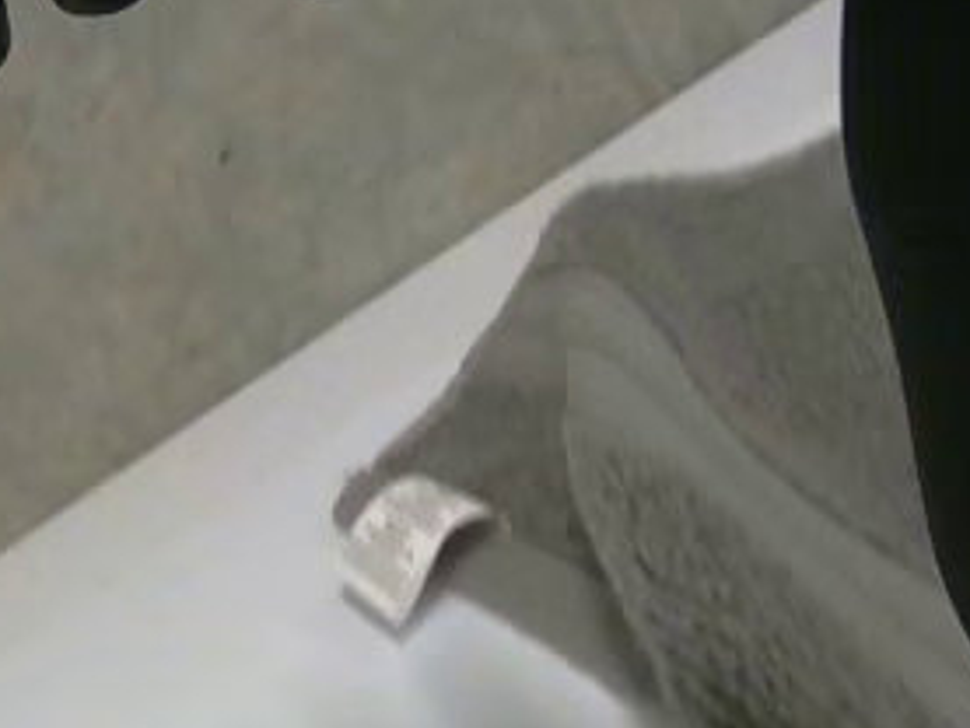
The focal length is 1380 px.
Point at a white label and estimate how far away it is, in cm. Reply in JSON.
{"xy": [393, 551], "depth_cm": 35.7}
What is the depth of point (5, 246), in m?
0.650
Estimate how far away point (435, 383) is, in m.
0.540
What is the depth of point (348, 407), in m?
0.565
